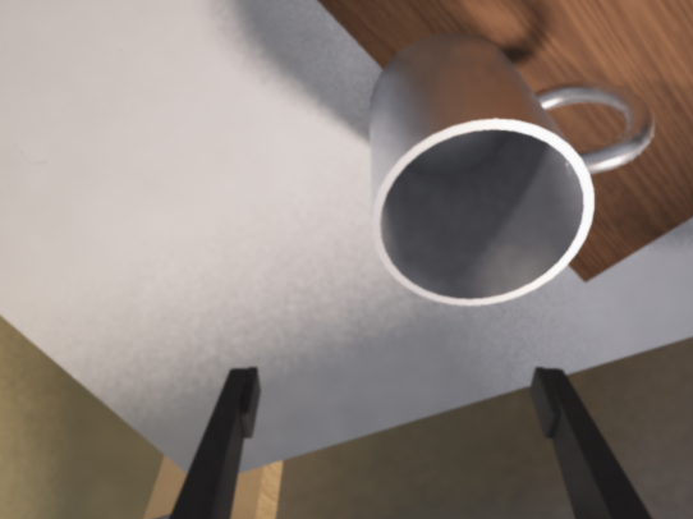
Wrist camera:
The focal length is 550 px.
Along the camera's viewing axis, point <324, 272> is 35.3 cm out.
Looking through the camera, point <398, 491> is about 55.9 cm away.
Point <110, 500> and point <96, 1> differ in depth, and the closer of them is point <96, 1>.
Measured from the camera, the mug at <482, 182> is 28.7 cm away.
The distance between the lens and point <234, 1> is 25.7 cm.
